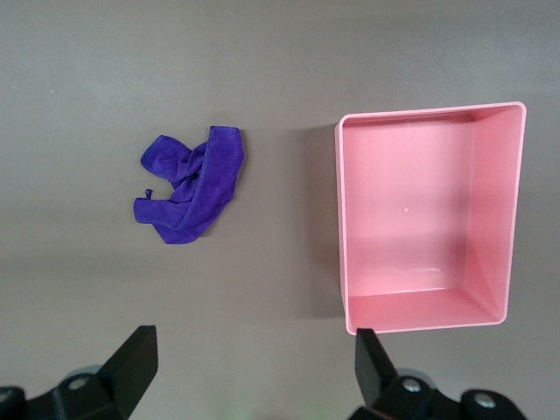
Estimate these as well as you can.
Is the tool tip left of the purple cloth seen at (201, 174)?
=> no
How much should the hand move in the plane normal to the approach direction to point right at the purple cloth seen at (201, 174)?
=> left 10.6 centimeters and up 7.4 centimeters
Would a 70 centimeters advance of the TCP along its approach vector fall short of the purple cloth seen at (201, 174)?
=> no
